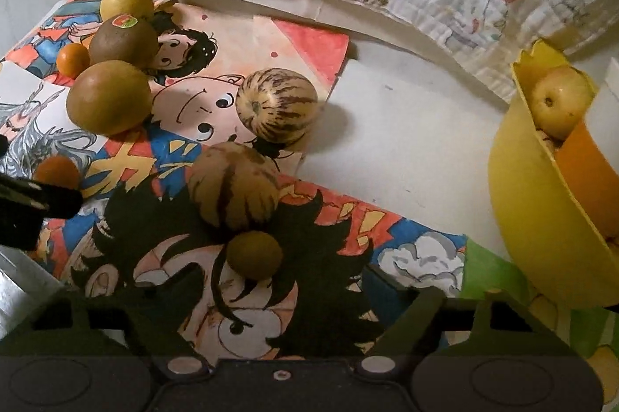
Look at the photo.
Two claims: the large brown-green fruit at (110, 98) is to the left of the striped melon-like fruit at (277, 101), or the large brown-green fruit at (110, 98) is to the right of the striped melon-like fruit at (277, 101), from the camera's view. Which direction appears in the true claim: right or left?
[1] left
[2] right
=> [1]
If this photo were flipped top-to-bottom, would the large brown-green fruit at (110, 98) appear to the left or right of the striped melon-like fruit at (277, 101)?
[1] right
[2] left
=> [2]
